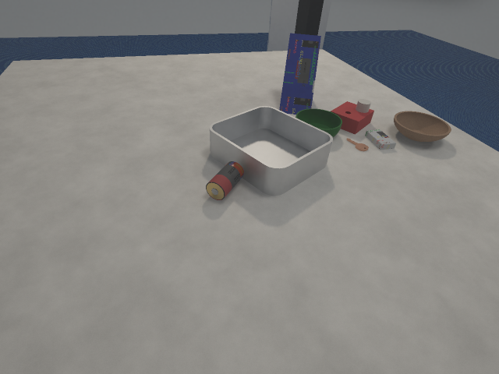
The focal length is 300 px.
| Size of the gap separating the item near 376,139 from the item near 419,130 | 1.2 in |
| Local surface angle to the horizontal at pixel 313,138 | 90 deg |
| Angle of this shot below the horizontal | 39 deg |
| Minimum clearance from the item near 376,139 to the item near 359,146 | 0.8 in |
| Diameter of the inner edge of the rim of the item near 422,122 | 4.0 in |
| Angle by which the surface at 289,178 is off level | 90 deg |
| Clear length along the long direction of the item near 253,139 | 6.5 in |
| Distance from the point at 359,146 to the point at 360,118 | 3.0 in |
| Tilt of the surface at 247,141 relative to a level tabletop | 0 deg |
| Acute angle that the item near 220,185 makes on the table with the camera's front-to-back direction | 24 deg |
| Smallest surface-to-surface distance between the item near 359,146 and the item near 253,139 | 3.3 in |
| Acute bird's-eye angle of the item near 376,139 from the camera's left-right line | 76 deg |
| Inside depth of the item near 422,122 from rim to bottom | 1.1 in |
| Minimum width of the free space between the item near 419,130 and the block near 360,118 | 1.7 in |
